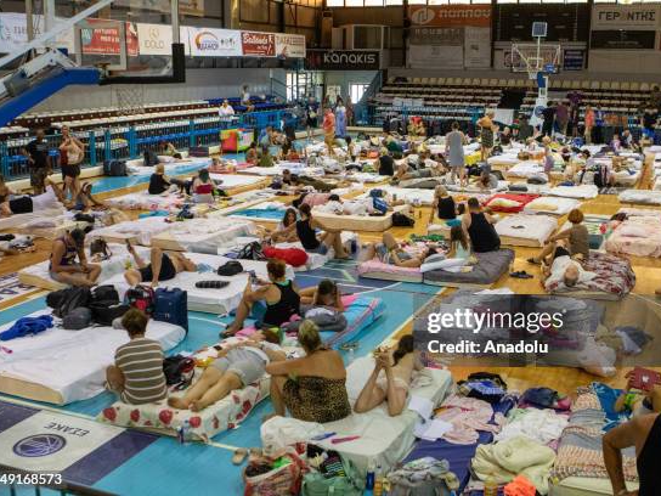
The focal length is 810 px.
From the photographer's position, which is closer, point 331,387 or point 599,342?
point 331,387

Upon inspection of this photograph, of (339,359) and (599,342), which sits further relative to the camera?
(599,342)

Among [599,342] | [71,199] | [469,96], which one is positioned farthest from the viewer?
[469,96]

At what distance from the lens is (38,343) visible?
9034 millimetres

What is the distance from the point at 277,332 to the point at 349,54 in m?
33.1

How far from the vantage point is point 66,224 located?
50.6ft

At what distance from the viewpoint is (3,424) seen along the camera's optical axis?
7522 millimetres

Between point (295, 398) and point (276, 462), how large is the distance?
2.65 feet

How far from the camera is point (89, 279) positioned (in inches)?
453

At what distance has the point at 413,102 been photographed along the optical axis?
3762 centimetres

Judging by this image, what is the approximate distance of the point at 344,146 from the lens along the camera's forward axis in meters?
26.2

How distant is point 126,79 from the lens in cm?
992

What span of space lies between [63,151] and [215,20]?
19690 mm

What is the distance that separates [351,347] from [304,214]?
4053 millimetres

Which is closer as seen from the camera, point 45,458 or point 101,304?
point 45,458

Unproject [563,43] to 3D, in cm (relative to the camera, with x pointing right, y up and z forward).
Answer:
(1113, 980, 3845)

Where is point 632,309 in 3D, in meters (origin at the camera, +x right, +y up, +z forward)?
(4.01, -0.81, 10.65)

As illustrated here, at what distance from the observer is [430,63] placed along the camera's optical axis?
4147 cm

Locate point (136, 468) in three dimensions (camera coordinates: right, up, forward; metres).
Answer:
(-1.61, -1.84, 6.77)

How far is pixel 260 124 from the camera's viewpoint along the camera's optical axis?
31622 millimetres

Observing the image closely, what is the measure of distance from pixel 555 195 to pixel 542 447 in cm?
1316

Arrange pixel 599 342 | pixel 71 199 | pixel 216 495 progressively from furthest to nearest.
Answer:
pixel 71 199 > pixel 599 342 > pixel 216 495

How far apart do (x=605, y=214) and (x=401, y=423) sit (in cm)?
1161
